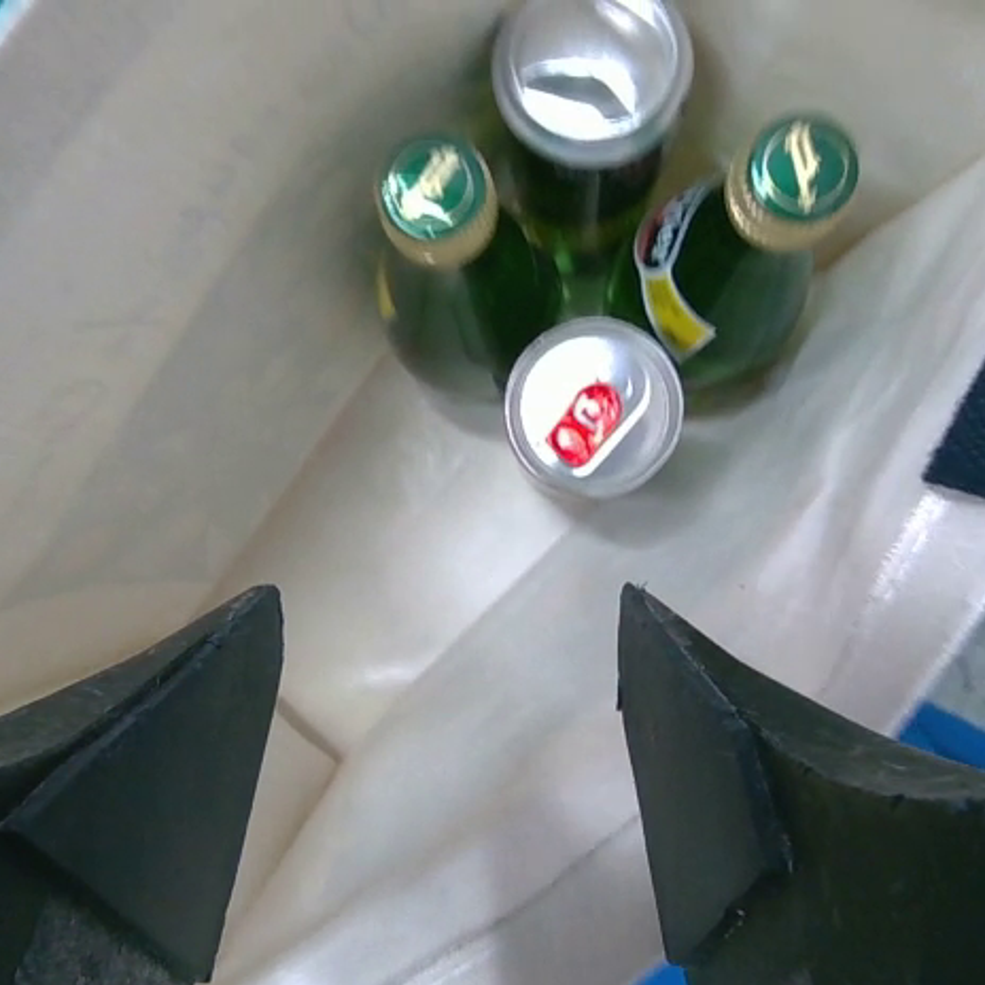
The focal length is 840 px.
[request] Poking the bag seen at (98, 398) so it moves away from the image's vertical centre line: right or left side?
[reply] Right
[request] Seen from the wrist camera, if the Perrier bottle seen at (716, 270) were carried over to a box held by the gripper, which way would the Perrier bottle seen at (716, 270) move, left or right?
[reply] Left
